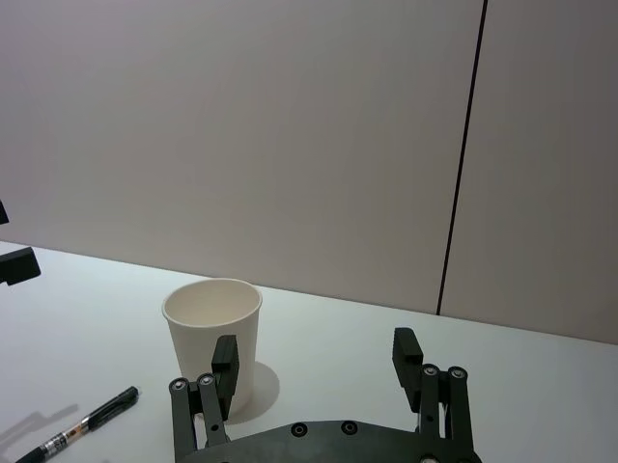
Pixel (27, 20) lies at roughly 56 centimeters from the camera.
Along the camera's viewing axis, pixel (222, 268) is 62 centimeters out.
For pixel (140, 209) versus pixel (565, 379), closer to the camera is pixel (565, 379).
Comparing pixel (176, 391) and pixel (119, 306), the smaller distance from the camera belongs to pixel (176, 391).
Looking through the camera, pixel (572, 256) is about 45 centimeters away.
As the crow flies, pixel (176, 391) to pixel (140, 209) is 56 centimeters.
